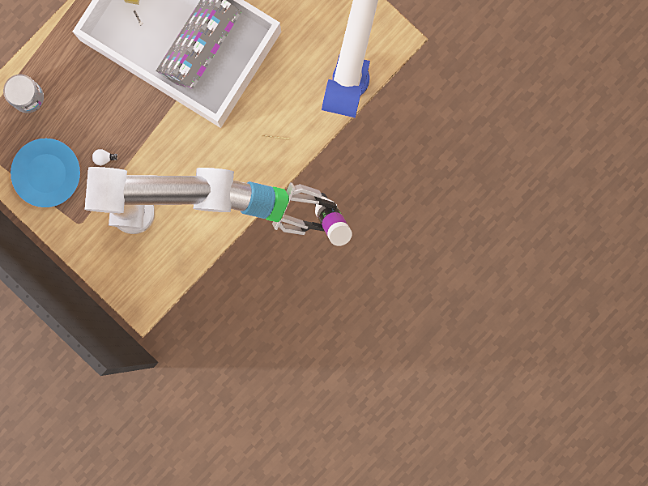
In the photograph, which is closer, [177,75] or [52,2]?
[177,75]

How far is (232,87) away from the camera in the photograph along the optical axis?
3.901 metres

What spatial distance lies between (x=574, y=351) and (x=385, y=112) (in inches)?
33.44

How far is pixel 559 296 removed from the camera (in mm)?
4914

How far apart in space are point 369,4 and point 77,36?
30.13 inches

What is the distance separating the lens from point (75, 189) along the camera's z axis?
3.993 metres

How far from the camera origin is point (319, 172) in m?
4.935

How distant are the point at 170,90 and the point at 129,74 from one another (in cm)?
16.9

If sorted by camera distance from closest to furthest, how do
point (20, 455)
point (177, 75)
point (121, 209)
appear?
point (121, 209), point (177, 75), point (20, 455)

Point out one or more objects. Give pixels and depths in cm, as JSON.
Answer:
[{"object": "can", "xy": [23, 93], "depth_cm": 391.2}, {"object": "bottle", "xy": [333, 223], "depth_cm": 357.7}]

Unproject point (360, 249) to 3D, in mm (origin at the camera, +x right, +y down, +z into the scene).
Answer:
(103, 17, 4923)

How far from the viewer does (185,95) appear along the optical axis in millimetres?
4018

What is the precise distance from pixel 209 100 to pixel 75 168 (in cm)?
34.0

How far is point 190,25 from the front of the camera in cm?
395.2

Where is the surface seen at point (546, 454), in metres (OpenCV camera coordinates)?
(0.617, 0.585, 4.890)

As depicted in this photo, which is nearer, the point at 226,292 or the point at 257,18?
the point at 257,18

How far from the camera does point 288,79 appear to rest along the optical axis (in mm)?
4024

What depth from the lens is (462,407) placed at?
4.898 m
